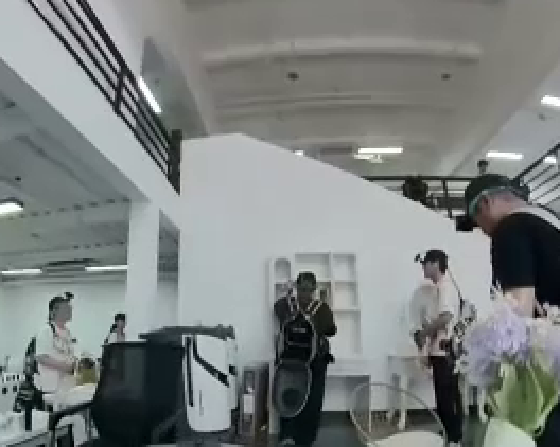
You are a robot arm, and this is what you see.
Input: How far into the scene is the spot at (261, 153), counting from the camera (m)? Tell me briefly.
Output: Somewhere near 4.50 metres.
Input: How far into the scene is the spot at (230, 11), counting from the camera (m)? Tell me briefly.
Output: Somewhere near 5.65 metres.
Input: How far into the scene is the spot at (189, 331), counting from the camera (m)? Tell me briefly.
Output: Somewhere near 2.49 metres.
